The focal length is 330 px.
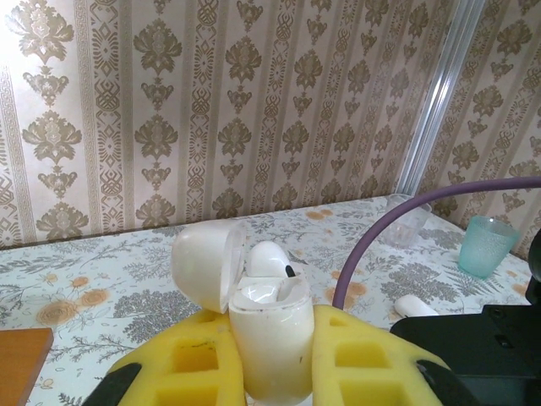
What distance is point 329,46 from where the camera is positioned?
24.96 inches

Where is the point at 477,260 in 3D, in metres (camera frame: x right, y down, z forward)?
(0.367, 0.102, 0.587)

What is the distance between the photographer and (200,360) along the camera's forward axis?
0.228 feet

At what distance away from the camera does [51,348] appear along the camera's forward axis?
33.9 cm

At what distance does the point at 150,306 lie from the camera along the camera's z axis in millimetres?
413

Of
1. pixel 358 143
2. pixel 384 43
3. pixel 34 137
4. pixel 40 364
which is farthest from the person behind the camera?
pixel 358 143

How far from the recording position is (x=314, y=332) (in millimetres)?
74

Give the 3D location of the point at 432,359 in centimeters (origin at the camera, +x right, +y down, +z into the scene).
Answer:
(3.0, 3.0, 6.2)

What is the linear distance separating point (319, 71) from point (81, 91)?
16.61 inches

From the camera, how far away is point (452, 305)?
51.6 cm

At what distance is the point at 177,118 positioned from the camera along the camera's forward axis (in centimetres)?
53.7

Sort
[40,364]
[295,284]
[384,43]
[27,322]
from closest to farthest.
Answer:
[295,284] < [40,364] < [27,322] < [384,43]

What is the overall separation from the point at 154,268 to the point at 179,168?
0.18m

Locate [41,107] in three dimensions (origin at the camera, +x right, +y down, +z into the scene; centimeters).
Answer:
(-30.8, -12.7, 43.4)

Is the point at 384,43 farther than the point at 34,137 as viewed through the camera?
Yes

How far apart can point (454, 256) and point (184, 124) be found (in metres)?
0.58

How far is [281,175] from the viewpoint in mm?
709

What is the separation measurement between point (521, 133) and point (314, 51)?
19.82 inches

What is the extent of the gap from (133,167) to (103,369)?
0.31m

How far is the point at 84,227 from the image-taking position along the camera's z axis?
530mm

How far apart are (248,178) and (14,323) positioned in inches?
16.77

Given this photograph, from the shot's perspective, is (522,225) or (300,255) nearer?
(300,255)
